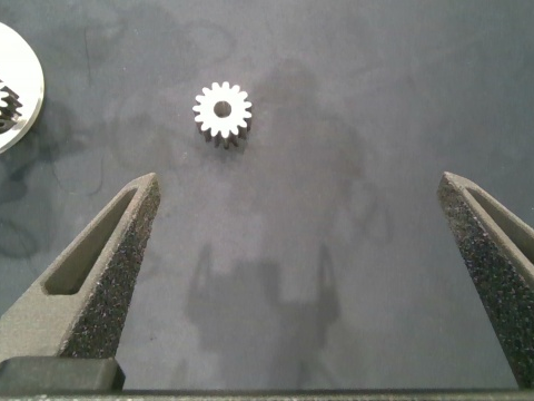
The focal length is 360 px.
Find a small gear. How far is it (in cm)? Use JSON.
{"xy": [221, 109], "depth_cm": 32.7}
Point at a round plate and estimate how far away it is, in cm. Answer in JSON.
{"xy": [7, 51], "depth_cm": 33.3}
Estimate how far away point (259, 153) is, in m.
0.343
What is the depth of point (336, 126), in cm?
35.1
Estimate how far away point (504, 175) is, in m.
0.354
